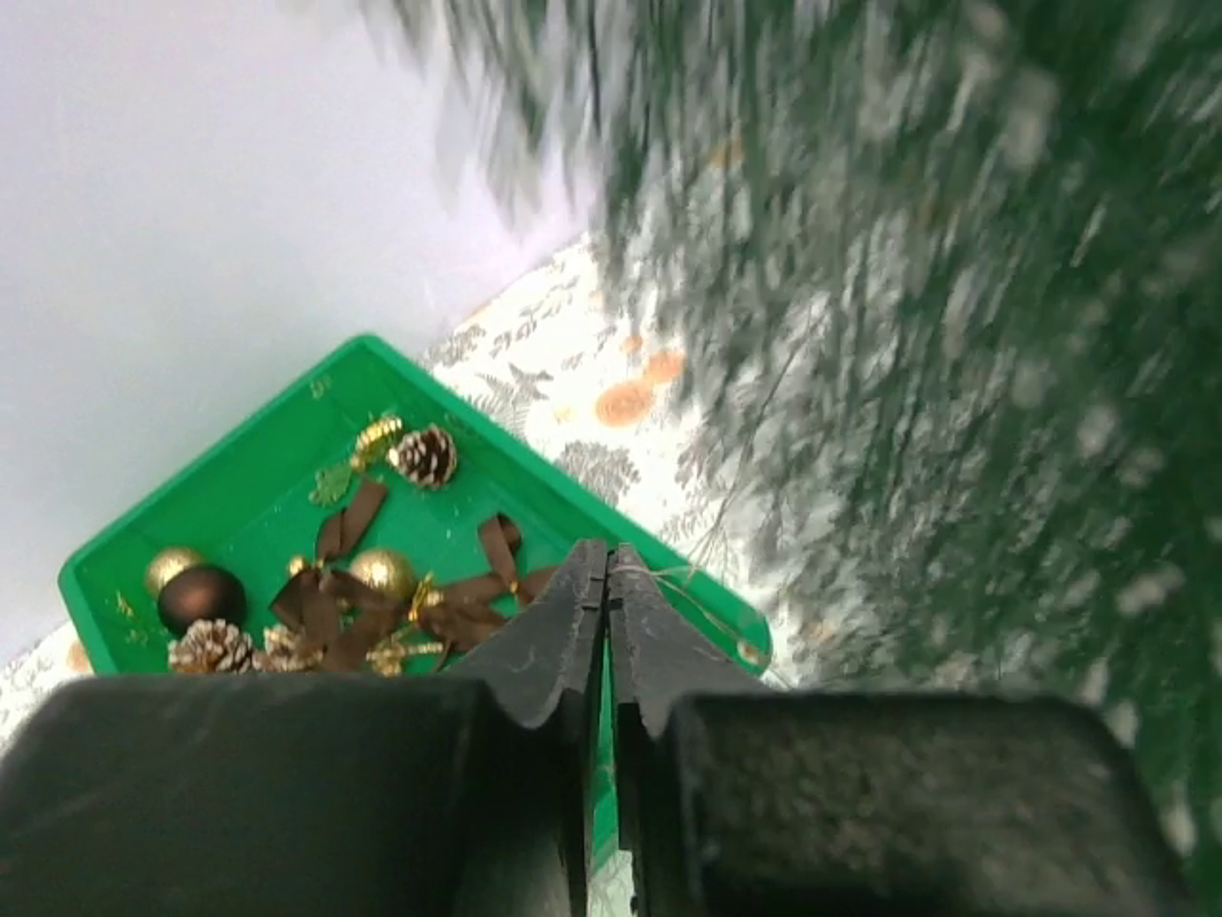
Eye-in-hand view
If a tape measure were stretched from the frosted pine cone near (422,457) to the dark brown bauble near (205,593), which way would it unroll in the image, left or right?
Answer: left
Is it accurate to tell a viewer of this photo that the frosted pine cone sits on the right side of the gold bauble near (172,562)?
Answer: yes
